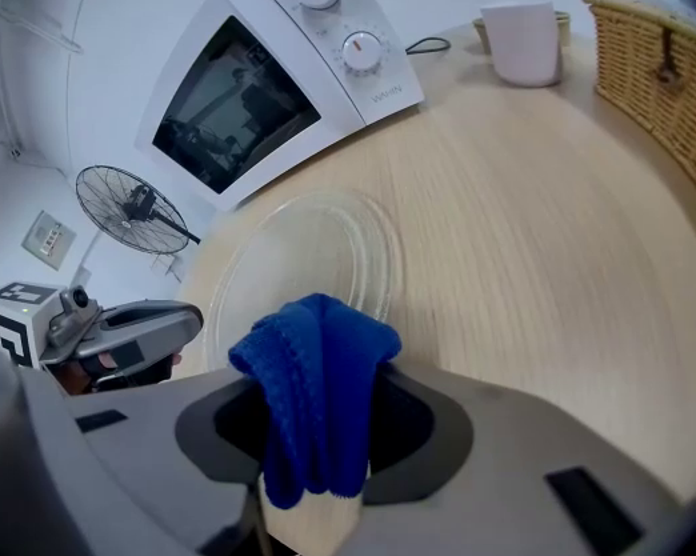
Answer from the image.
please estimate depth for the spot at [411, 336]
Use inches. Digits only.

4

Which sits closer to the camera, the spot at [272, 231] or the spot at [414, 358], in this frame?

spot at [414, 358]

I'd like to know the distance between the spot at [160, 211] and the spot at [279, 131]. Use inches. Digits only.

51

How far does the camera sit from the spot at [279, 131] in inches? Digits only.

9

